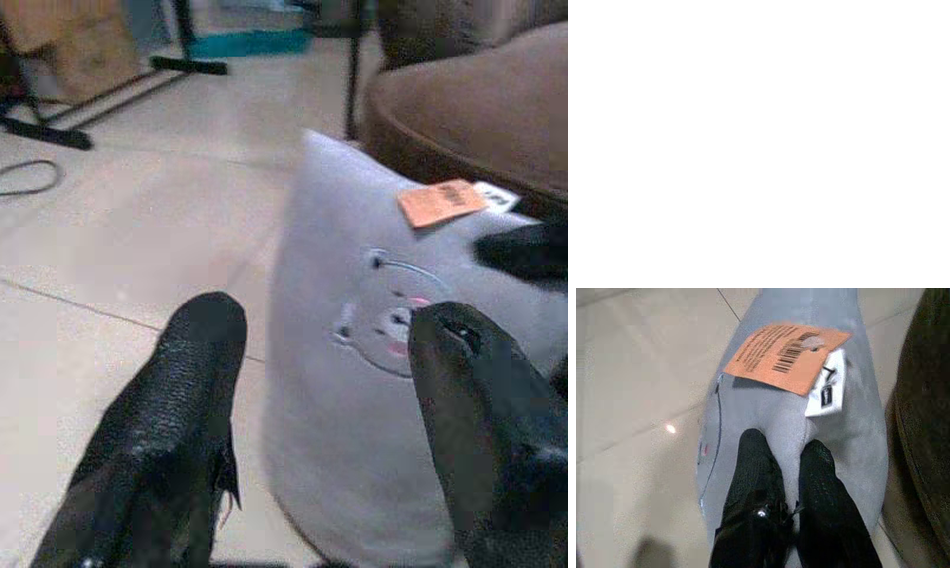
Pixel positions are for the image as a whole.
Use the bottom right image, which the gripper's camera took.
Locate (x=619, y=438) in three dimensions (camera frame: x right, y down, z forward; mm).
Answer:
(-375, 35, 621)

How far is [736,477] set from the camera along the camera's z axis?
0.244 feet

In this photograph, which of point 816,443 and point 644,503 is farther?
point 644,503

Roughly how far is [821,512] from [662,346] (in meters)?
0.86

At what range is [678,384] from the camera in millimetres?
683

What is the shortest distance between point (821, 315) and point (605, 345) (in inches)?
37.72

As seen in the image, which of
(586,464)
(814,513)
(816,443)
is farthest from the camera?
(586,464)

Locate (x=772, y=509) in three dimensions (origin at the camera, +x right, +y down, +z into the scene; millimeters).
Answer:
(2, 22, 62)

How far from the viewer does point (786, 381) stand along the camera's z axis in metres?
0.10

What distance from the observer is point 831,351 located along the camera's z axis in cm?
10.3

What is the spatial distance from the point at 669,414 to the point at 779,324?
0.55 m

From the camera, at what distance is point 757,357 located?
121mm

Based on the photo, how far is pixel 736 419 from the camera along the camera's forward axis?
13.4cm

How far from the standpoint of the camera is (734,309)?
819 mm

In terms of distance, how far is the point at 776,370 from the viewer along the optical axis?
0.349ft

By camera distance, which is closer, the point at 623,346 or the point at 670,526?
the point at 670,526

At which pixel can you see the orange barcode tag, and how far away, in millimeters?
(784, 355), 111 millimeters

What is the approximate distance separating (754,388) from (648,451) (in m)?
0.54
